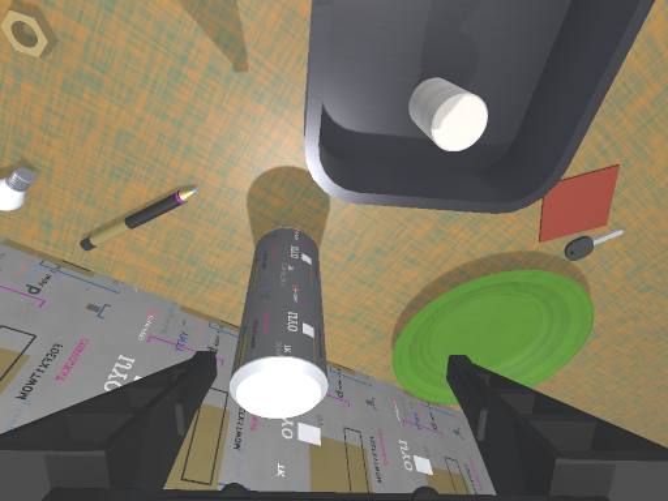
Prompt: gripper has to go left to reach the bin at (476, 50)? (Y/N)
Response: N

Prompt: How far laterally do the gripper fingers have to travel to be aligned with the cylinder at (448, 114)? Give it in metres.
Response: For the cylinder at (448, 114): 0.062 metres to the right.

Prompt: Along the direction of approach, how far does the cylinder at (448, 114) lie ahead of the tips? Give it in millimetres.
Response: Close to 87 millimetres.

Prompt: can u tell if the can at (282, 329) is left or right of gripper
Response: That's left.

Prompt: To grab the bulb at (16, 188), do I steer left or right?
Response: Going by the photo, left.

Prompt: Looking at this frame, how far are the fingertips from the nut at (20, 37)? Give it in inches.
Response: I estimate 9.6 inches.

